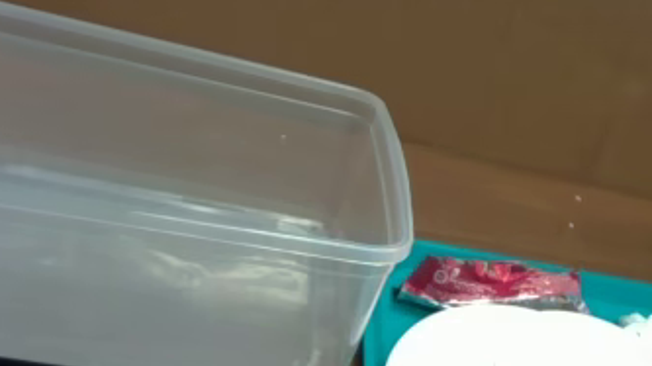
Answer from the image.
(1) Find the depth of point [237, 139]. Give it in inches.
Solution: 16.5
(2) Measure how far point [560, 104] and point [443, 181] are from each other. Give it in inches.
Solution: 5.8
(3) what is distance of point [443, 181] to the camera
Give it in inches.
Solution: 22.6
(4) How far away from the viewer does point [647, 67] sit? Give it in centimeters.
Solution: 58.2
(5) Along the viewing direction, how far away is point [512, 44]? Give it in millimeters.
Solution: 579
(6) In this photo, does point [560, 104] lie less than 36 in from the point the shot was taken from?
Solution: yep
